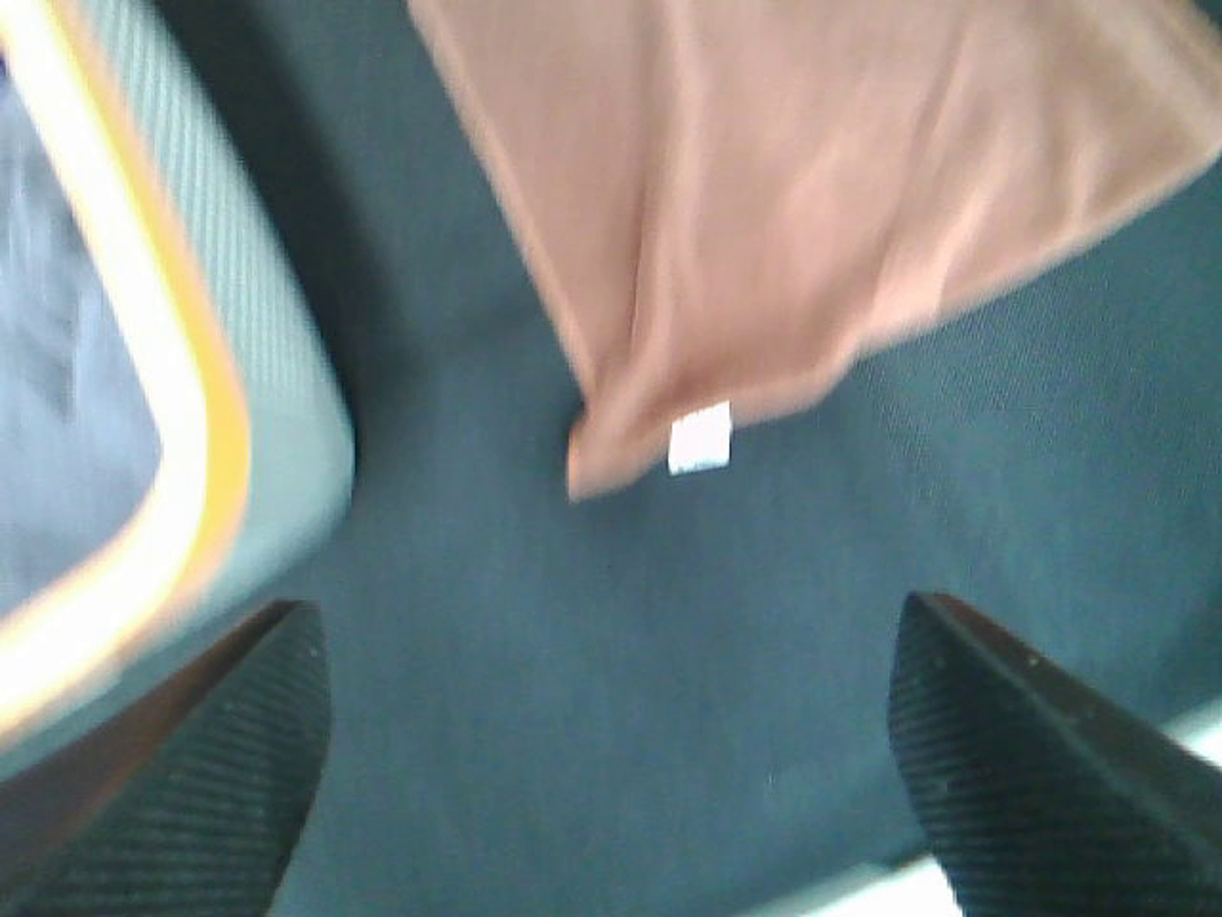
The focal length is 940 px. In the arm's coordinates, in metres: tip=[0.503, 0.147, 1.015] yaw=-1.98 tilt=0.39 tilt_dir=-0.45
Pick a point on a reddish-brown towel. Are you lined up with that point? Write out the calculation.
Reddish-brown towel: pixel (753, 191)
Spot straight below the gripper: (583, 505)
Offset right in the image ≈ 0.072 m
Offset up in the image ≈ 0.137 m
Image right, in the arm's axes = (cos(yaw), sin(yaw)) = (cos(-1.98), sin(-1.98)) = (-0.398, -0.917)
Image up, in the arm's axes = (-sin(yaw), cos(yaw)) = (0.917, -0.398)
Move = offset right · image right + offset up · image up = 0.072 · (-0.398, -0.917) + 0.137 · (0.917, -0.398) = (0.097, -0.121) m
Goal = tip + move = (0.503, 0.147) + (0.097, -0.121) = (0.600, 0.026) m
Length of the move = √(0.097² + (-0.121)²) = 0.155 m
Lined up (within 0.02 m)? 0.155 ≥ 0.02, so no
